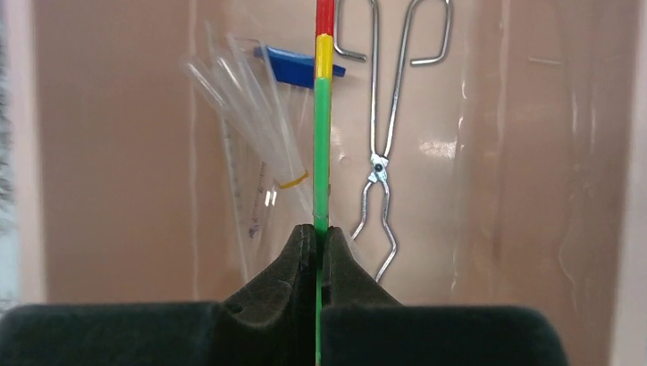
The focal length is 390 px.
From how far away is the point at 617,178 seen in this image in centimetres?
11.7

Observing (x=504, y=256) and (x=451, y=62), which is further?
(x=451, y=62)

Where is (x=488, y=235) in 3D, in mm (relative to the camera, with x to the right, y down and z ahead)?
(100, 32, 230)

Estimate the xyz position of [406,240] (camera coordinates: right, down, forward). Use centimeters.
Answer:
(5.7, 3.9, 26.3)

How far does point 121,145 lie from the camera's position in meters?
0.178

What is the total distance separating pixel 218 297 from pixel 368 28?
206mm

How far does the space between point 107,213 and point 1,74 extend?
21.9 cm

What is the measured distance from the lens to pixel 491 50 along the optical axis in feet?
0.750

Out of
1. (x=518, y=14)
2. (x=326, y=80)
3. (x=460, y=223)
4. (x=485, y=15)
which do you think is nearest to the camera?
(x=326, y=80)

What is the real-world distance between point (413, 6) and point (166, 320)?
0.258 metres

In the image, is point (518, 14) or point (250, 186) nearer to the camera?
point (518, 14)

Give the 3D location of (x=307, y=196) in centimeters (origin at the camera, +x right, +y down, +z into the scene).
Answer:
(-1.0, 0.9, 26.3)

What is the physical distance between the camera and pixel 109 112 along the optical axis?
0.170 m

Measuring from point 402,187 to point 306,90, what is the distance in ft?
0.298

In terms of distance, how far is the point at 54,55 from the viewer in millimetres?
143

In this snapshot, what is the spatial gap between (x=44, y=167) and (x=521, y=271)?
8.14 inches

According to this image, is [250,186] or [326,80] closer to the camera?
[326,80]

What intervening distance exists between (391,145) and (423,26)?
0.080 meters

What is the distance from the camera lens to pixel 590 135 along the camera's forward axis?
0.432 ft

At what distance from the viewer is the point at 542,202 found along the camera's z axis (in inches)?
6.58

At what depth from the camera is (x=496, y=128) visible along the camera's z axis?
22.5 centimetres

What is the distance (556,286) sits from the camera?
0.151 metres

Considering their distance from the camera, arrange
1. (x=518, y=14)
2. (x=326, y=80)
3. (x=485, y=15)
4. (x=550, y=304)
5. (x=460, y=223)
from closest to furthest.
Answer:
(x=326, y=80)
(x=550, y=304)
(x=518, y=14)
(x=485, y=15)
(x=460, y=223)
